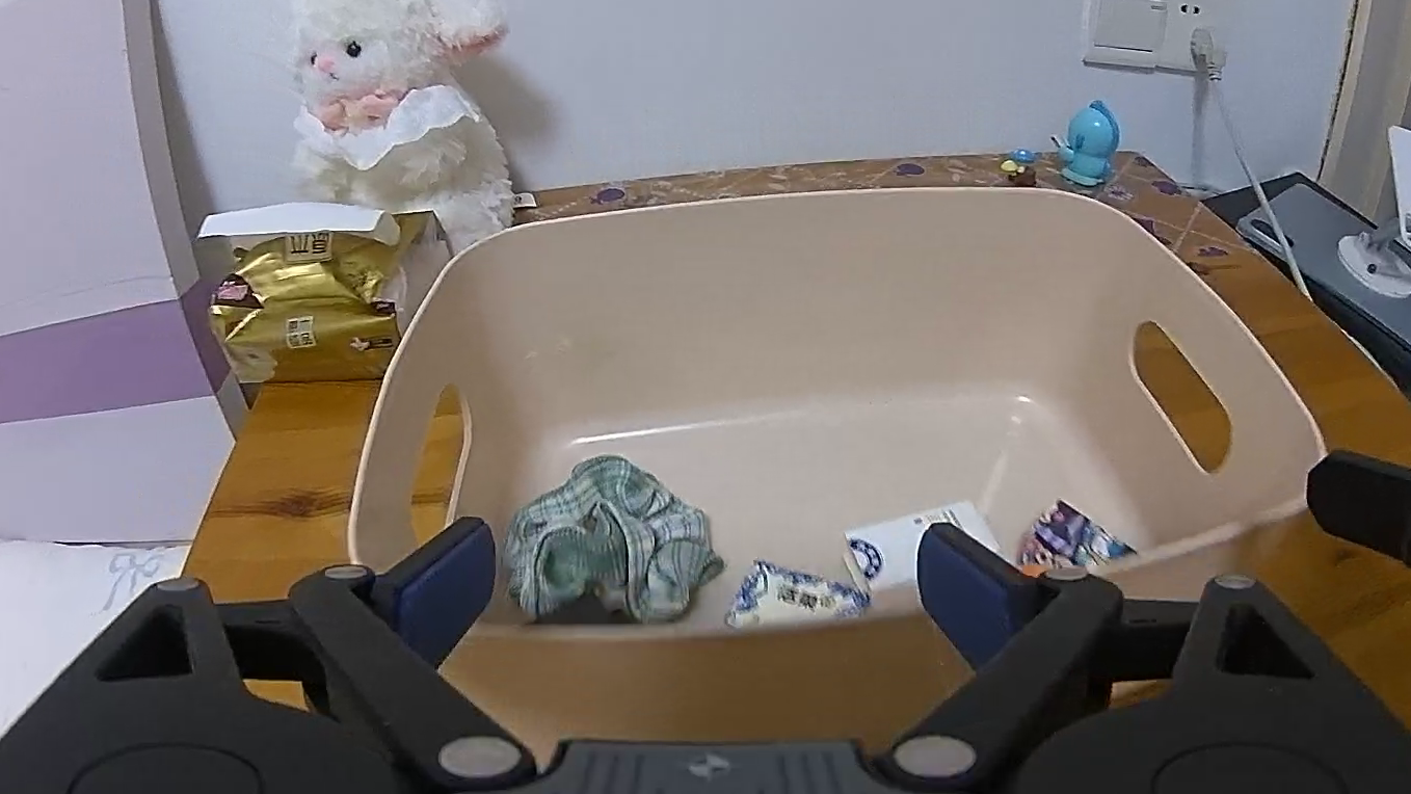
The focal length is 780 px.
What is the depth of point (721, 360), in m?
0.373
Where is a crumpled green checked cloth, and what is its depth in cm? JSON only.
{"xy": [610, 536], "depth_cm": 29.0}
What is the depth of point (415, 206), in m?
0.486
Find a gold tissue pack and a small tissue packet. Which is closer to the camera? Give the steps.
Gold tissue pack: at (309, 302), depth ≈ 42.5 cm
Small tissue packet: at (797, 593), depth ≈ 28.2 cm
Depths: 28.2 < 42.5
Closer to the camera: small tissue packet
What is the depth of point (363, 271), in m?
0.422
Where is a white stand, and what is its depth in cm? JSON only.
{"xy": [1374, 271], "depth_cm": 54.3}
